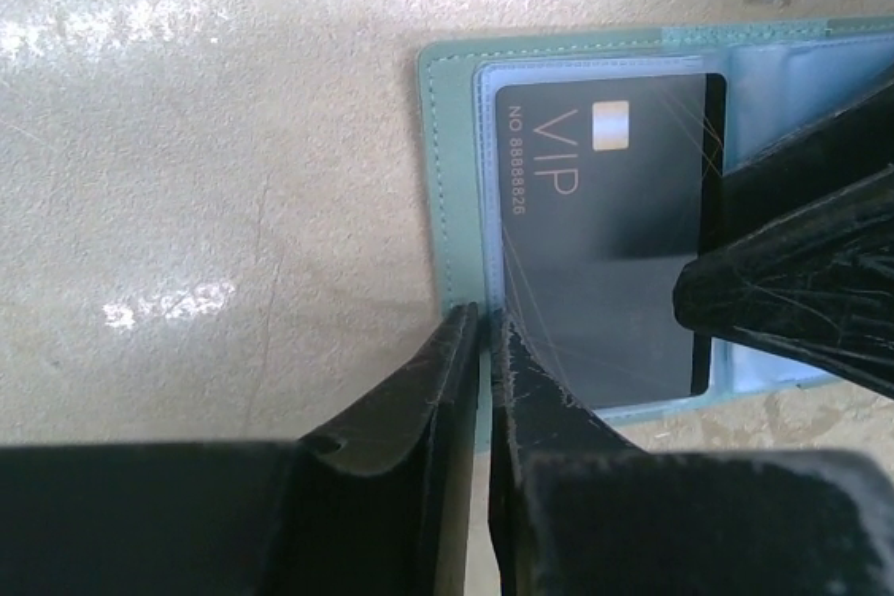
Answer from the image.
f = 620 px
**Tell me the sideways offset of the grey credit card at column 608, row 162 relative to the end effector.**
Right 3.0 centimeters.

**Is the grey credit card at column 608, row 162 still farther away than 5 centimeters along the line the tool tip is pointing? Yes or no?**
No.

